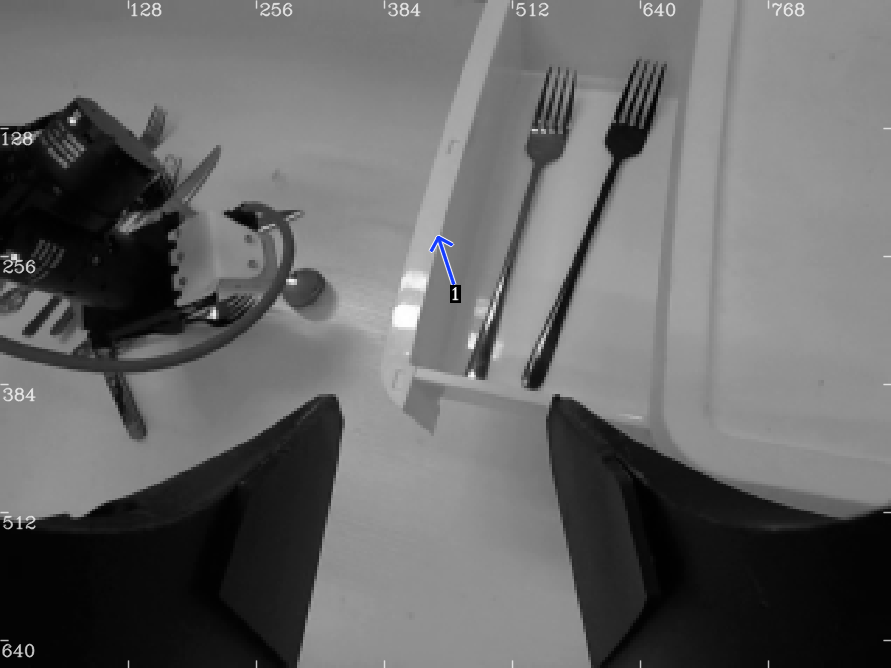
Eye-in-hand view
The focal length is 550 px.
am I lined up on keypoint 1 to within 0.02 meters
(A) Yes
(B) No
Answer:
B
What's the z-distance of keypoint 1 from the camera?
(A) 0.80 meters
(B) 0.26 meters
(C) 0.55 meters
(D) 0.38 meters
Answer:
B
